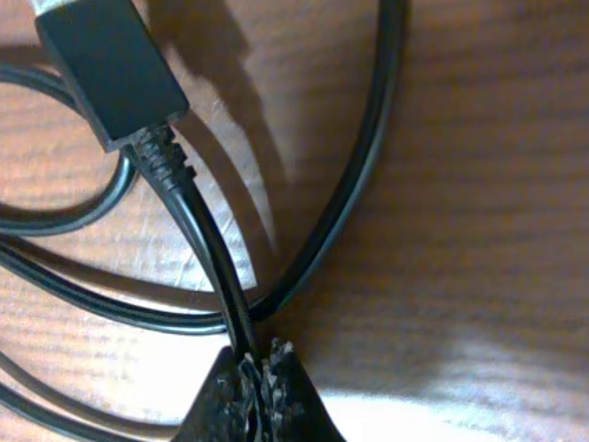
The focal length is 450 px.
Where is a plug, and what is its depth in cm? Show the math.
Position in the image: (110, 64)
Endpoints: (60, 72), (143, 25)
Apparent size = sqrt((143 - 60)^2 + (72 - 25)^2) = 95 px
True size ≈ 1.5 cm
Depth = focal length * true size / apparent size = 450 * 1.5 / 95 = 7.1 cm
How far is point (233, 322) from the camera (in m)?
0.085
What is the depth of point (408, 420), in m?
0.092
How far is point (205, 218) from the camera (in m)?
0.080
